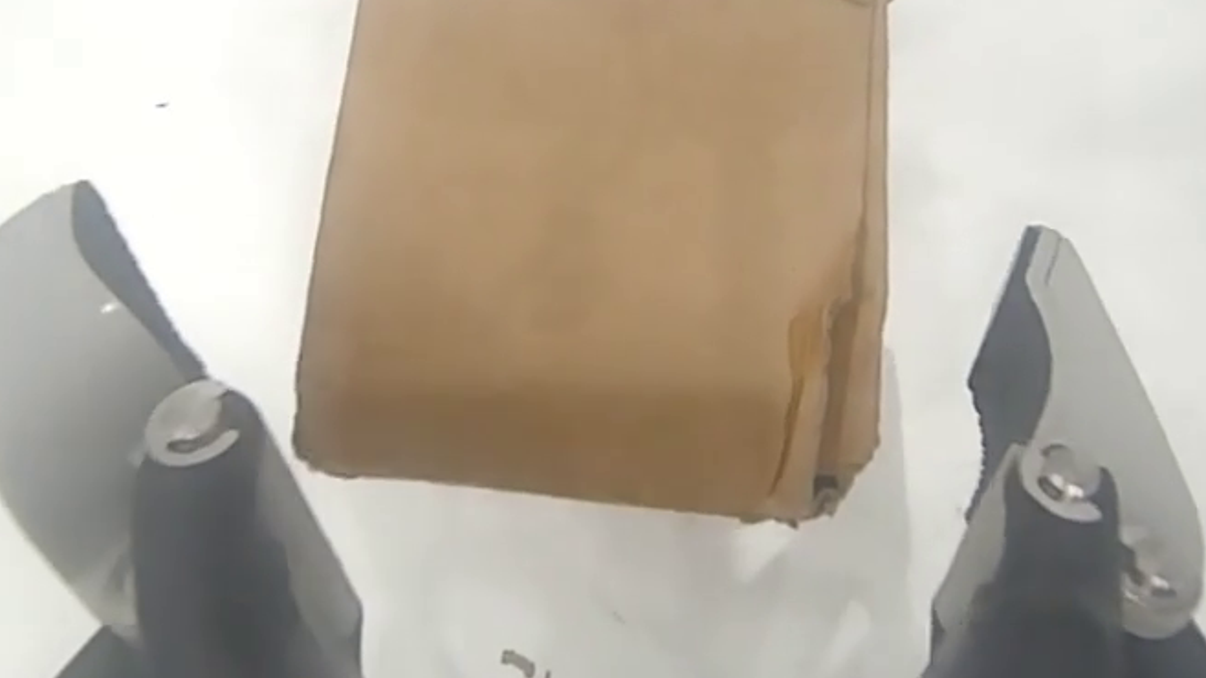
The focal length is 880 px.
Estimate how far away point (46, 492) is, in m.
0.075
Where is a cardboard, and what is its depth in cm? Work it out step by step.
Position in the image: (600, 264)
Opposite edges: (325, 200), (885, 249)
Size in the image = √((885 − 325)² + (249 − 200)²) = 562 px
Real size ≈ 8.3 cm
Depth = focal length × real size ÷ size in the image = 880 × 8.3 ÷ 562 = 13.0 cm
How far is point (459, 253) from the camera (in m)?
0.128
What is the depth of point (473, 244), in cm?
12.8
